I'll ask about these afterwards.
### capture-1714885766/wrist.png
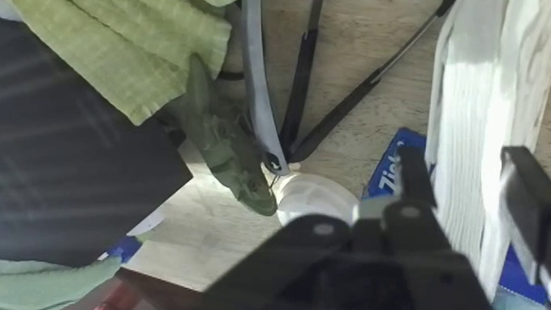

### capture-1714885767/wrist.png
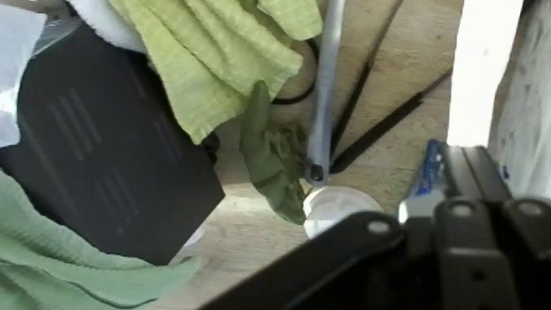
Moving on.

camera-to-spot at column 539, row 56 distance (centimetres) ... 39
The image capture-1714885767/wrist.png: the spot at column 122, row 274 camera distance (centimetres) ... 48
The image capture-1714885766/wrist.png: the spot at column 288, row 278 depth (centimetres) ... 11
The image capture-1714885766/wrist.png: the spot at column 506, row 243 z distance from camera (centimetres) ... 24
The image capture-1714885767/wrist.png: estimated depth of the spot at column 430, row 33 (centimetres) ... 50
